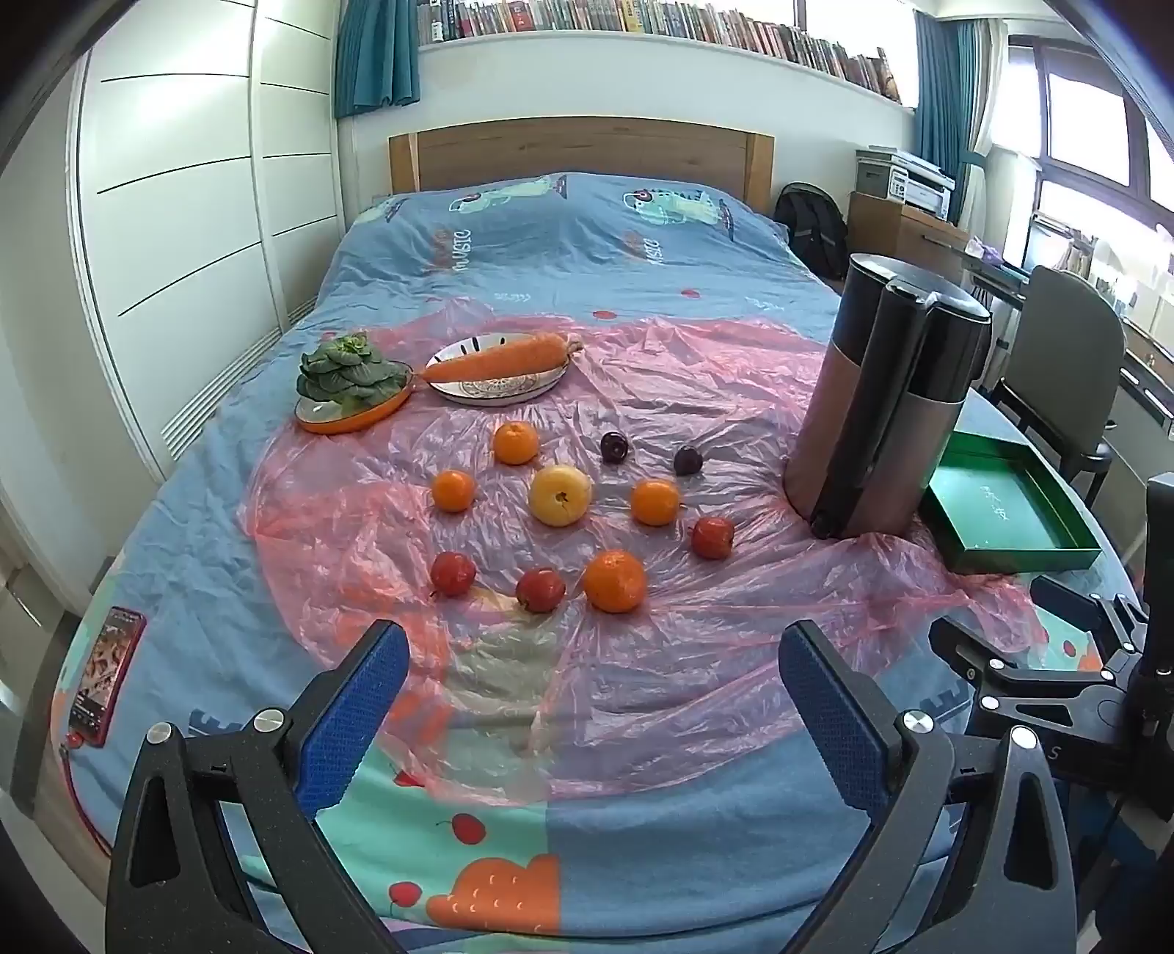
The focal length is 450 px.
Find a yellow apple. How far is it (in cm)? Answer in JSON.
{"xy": [560, 492], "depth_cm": 36.4}
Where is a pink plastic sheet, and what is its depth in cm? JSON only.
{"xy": [515, 707], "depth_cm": 25.4}
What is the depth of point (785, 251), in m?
1.268
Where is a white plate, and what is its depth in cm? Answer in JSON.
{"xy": [499, 392], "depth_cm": 53.4}
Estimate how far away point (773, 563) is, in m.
0.336
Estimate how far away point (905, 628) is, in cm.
27.6
